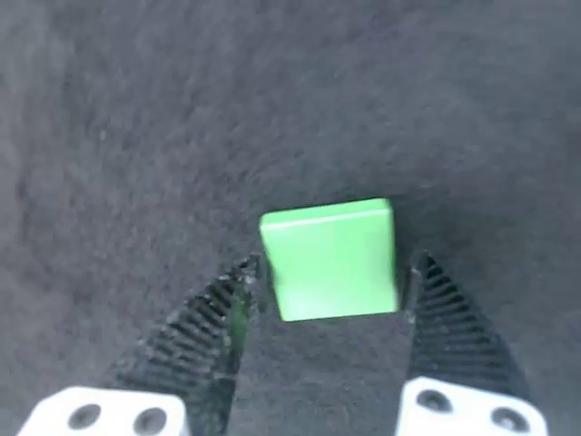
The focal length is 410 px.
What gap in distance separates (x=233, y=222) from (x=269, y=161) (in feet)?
0.073

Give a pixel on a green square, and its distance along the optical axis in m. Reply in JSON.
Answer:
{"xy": [331, 259], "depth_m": 0.118}

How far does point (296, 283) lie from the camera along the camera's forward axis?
123 millimetres

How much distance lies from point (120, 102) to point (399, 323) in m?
0.110

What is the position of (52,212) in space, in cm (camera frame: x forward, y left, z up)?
(12.3, 6.9, 0.0)

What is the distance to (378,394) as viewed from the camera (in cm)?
15.5

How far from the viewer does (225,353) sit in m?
0.091

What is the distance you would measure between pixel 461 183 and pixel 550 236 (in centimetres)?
3.4

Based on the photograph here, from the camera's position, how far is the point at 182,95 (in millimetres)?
108

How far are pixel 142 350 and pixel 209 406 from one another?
0.74 inches

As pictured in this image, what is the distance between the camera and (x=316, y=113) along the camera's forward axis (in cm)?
10.9

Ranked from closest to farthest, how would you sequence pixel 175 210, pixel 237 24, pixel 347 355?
1. pixel 237 24
2. pixel 175 210
3. pixel 347 355

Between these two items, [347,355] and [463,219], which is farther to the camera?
[347,355]

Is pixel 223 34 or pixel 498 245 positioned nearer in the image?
pixel 223 34

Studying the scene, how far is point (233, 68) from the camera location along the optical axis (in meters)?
0.105

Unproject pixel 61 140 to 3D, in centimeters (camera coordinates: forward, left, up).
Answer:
(11.3, 6.1, 1.9)

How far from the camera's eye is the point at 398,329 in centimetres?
14.1

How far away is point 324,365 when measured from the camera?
5.84 inches
